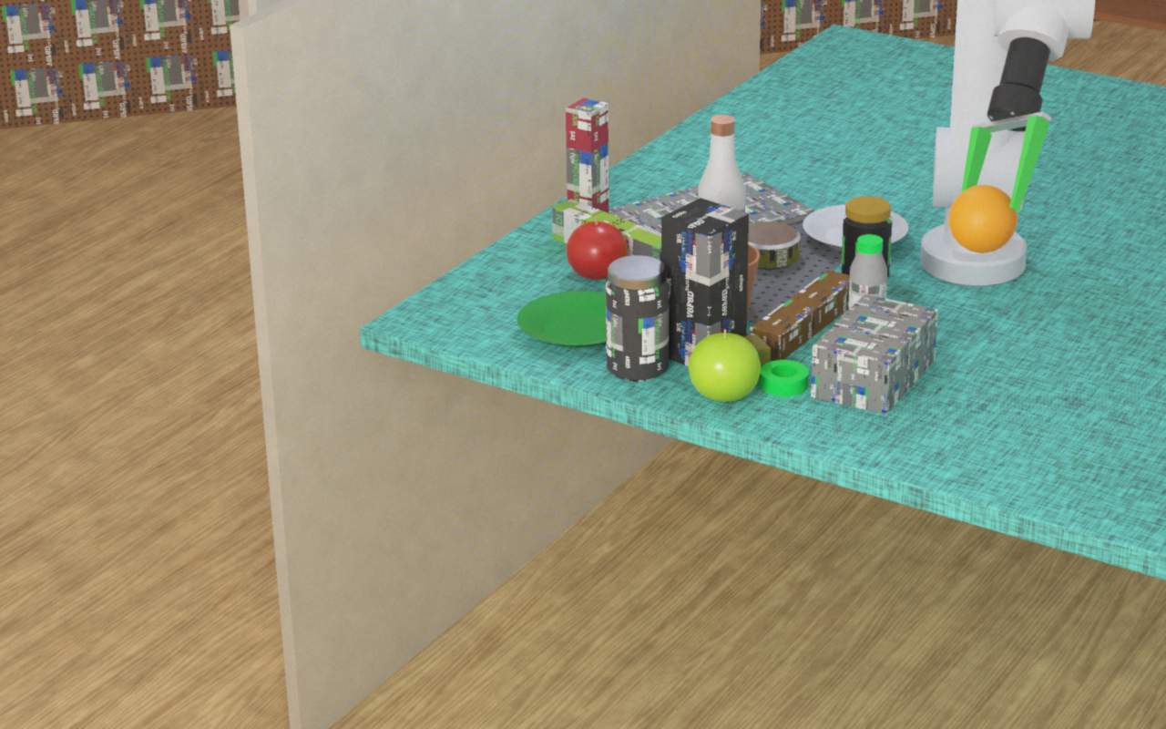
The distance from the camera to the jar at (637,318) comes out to 9.3 ft.
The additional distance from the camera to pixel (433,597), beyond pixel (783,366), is 2.4 ft.
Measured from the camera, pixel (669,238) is 9.4 ft away.
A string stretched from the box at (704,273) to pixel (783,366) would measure 0.5 ft.
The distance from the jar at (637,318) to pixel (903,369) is 1.0 ft.
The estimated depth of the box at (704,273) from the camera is 9.4 ft.
